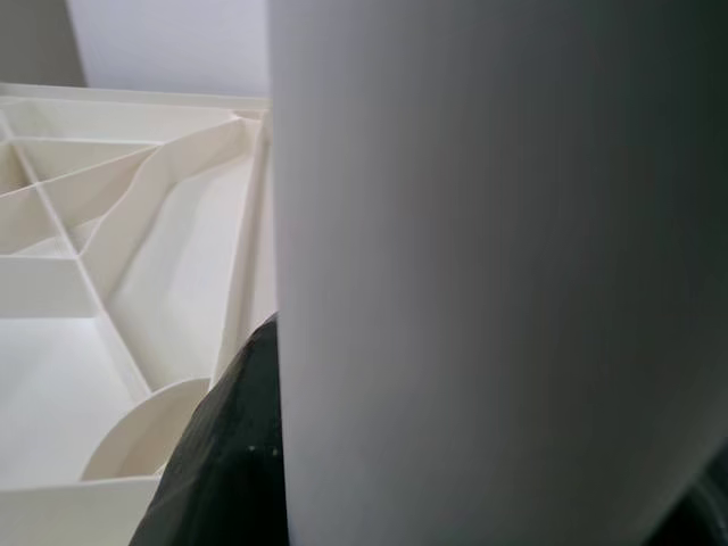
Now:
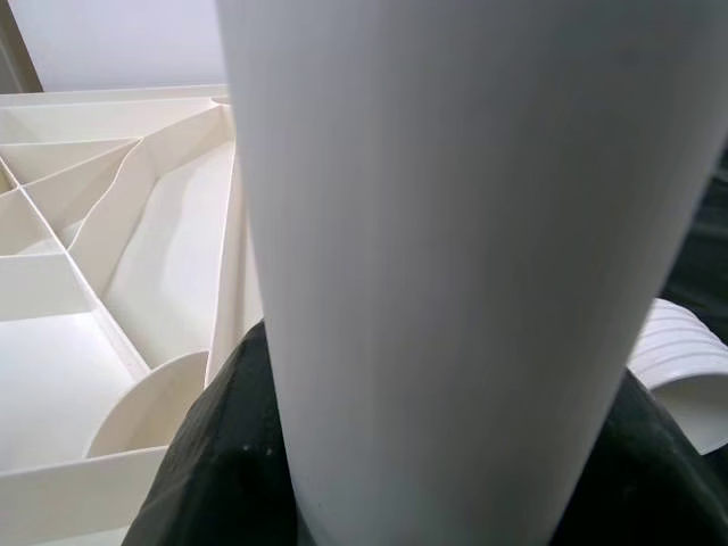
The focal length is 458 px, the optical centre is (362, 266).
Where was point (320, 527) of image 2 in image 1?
out of view
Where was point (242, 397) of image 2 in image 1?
on the gripper
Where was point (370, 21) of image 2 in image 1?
out of view
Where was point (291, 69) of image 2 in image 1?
out of view
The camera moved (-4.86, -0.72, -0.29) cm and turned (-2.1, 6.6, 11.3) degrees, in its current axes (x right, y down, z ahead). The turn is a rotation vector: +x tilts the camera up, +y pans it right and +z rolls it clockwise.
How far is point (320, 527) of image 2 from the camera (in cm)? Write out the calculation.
Same point in image 1: out of view, so can't triangulate
Depth by eye ≈ 6.1 cm
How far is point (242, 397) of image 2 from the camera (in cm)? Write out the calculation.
Same point in image 1: it moves with the camera, so can't triangulate
Depth by eye ≈ 6.1 cm
